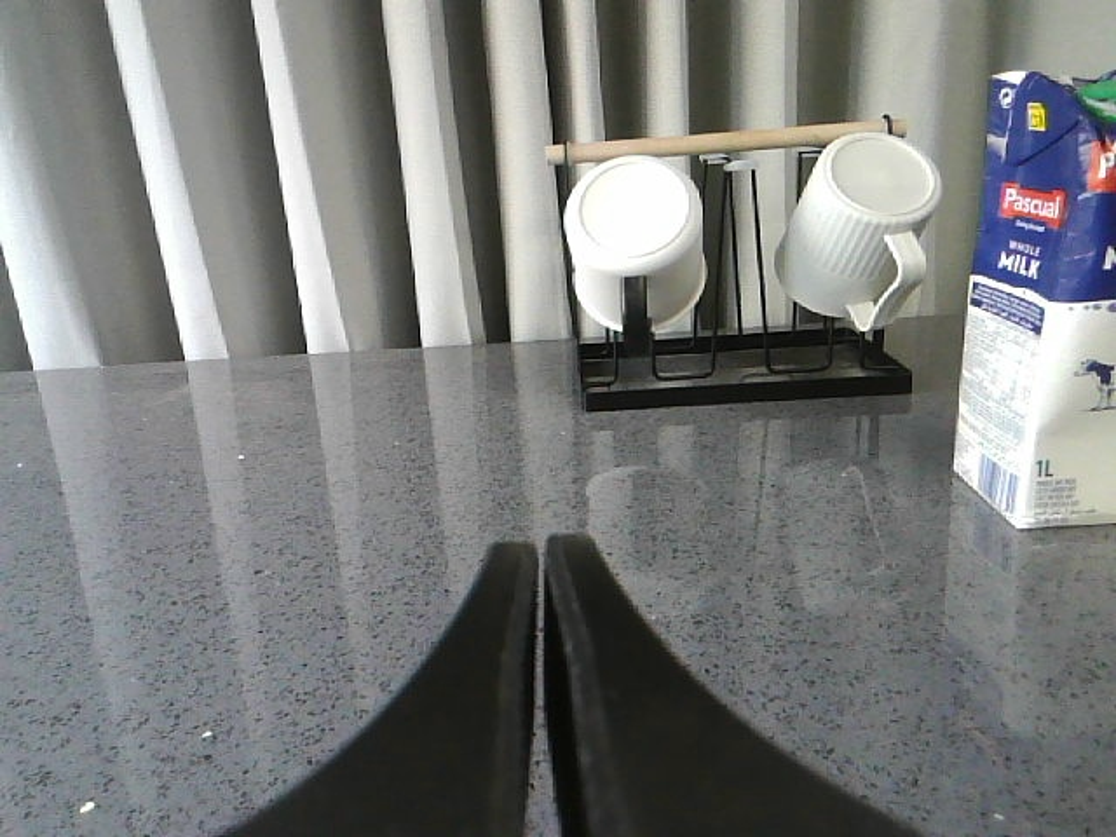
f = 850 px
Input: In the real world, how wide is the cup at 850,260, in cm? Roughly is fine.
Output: I'd put it at 8 centimetres.
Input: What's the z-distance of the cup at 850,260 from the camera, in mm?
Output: About 537 millimetres.
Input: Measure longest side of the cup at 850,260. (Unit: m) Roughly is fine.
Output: around 0.12 metres
